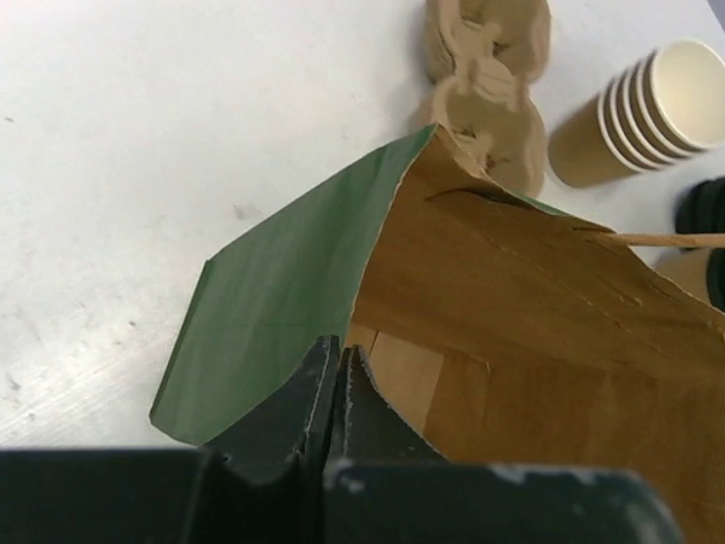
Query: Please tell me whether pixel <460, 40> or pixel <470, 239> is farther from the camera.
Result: pixel <460, 40>
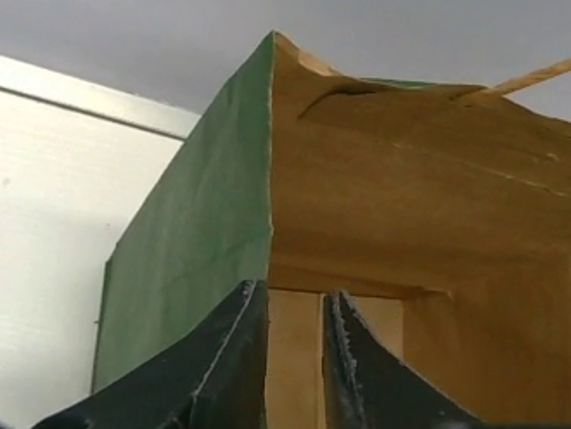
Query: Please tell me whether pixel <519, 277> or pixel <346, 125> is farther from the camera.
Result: pixel <519, 277>
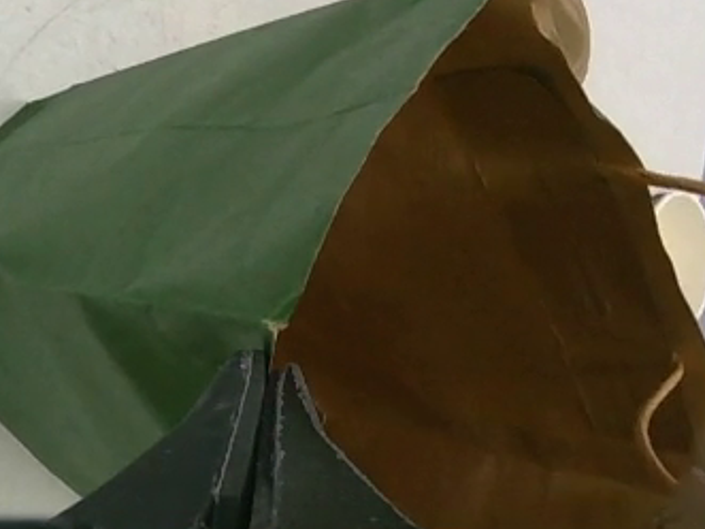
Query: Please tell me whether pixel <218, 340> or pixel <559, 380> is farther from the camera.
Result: pixel <559, 380>
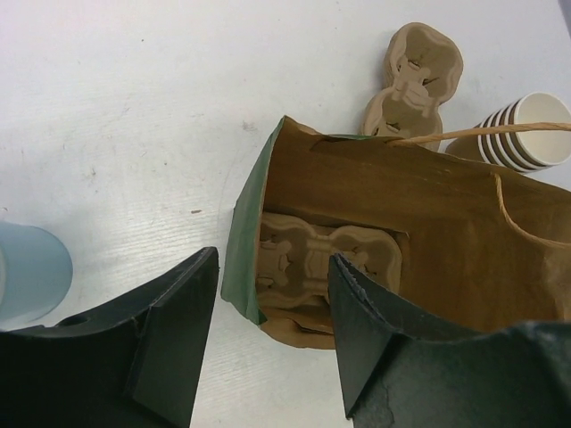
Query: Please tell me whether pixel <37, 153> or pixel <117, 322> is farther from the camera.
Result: pixel <37, 153>
